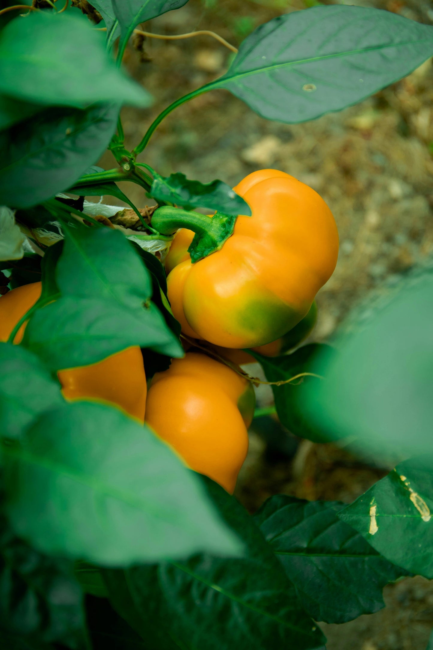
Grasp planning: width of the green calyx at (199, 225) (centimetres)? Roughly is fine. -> 2 cm
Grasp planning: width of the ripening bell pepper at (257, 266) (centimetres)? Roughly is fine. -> 8 cm
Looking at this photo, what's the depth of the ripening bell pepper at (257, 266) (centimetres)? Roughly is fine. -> 28 cm
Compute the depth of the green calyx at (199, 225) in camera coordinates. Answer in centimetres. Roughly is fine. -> 30 cm
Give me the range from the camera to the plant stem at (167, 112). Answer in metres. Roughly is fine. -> 0.29 m
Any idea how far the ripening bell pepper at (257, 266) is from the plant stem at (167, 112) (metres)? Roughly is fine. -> 0.08 m
